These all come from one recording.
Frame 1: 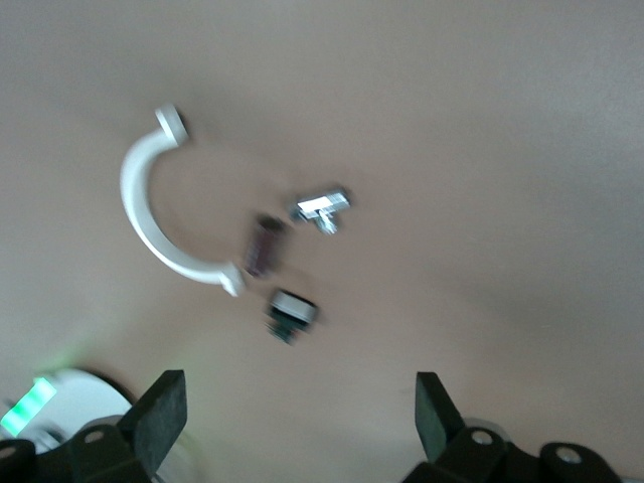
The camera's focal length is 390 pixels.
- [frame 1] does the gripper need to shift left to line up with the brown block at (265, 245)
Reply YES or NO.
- YES
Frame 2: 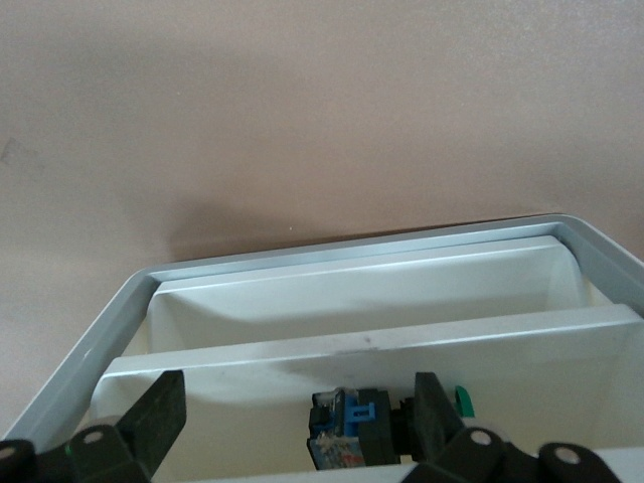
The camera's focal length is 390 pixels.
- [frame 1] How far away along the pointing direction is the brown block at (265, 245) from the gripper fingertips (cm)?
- 23.3 centimetres
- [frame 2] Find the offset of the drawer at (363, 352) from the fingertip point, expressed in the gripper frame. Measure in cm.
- right 2.8 centimetres, up 1.2 centimetres, forward 1.5 centimetres
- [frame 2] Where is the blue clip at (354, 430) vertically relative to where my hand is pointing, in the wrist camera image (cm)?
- down 2.6 centimetres
